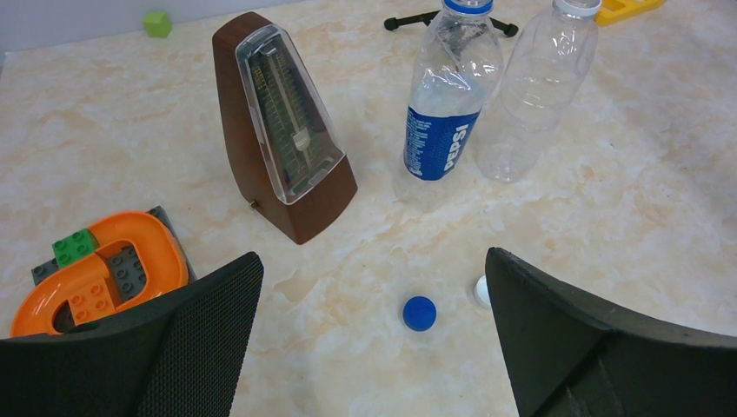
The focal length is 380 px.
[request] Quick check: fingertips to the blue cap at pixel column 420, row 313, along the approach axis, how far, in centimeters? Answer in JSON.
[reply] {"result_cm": 6.5}
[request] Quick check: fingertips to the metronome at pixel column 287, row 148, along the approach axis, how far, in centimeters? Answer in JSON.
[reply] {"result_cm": 15.1}
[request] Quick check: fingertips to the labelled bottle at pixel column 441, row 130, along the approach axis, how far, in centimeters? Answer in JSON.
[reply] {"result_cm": 15.6}
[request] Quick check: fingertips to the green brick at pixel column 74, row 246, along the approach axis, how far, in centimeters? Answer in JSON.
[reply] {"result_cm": 11.6}
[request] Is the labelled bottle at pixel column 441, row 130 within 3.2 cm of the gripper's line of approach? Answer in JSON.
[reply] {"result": false}
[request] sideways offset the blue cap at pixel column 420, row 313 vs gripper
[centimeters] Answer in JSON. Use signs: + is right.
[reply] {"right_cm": 4.1}
